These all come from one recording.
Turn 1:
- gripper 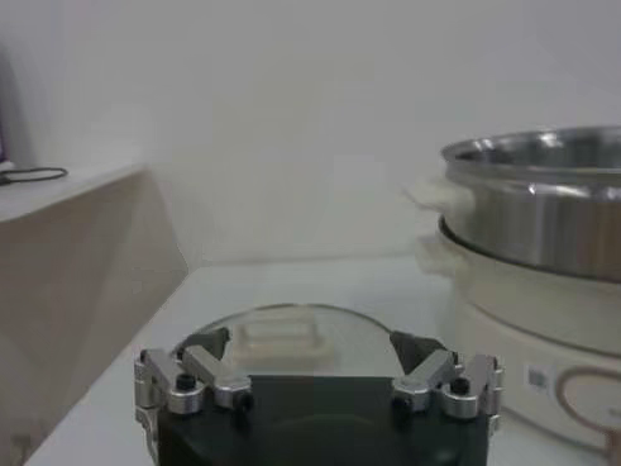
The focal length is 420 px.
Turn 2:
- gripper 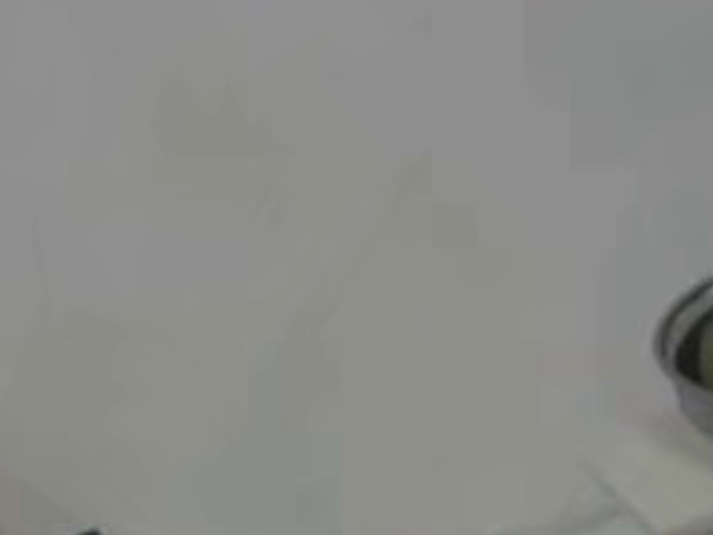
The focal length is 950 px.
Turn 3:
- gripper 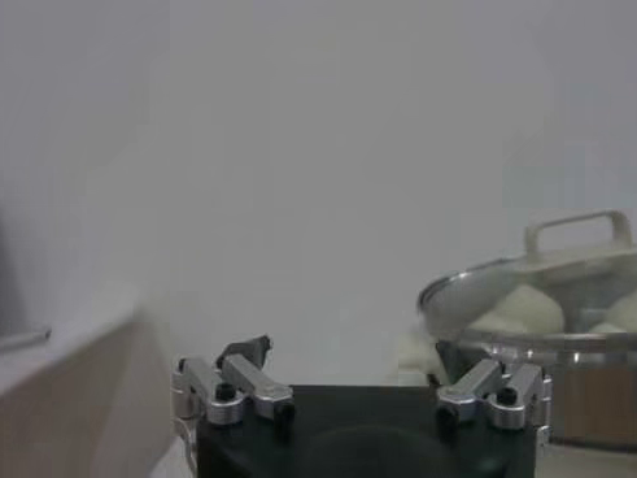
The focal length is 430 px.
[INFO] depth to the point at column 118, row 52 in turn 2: 660 millimetres.
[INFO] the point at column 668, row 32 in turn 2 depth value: 670 millimetres.
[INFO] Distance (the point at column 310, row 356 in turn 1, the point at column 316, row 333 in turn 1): 27 millimetres.
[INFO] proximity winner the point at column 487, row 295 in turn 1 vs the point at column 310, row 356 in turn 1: The point at column 487, row 295 in turn 1.
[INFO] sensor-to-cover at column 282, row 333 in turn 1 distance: 435 millimetres.
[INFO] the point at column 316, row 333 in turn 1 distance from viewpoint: 450 millimetres.
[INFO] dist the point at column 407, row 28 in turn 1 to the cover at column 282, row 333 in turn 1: 514 millimetres.
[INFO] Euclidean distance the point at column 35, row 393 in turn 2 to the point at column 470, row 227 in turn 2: 346 millimetres.
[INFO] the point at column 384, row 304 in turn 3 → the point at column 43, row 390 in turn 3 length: 647 millimetres.
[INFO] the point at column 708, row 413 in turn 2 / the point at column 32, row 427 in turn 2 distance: 510 millimetres.
